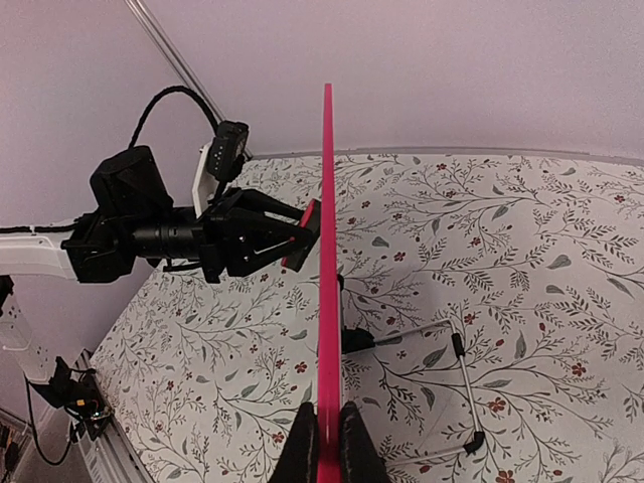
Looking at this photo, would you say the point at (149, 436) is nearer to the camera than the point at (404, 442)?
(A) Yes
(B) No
B
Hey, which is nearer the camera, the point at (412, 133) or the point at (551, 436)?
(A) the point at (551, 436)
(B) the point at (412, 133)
A
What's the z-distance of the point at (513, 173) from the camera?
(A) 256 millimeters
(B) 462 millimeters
B
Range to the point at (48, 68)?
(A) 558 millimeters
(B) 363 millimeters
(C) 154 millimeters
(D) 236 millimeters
A
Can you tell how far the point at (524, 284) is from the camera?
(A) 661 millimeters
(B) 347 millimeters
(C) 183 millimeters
B
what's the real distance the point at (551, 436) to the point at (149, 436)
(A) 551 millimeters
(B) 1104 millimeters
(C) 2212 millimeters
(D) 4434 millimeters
A
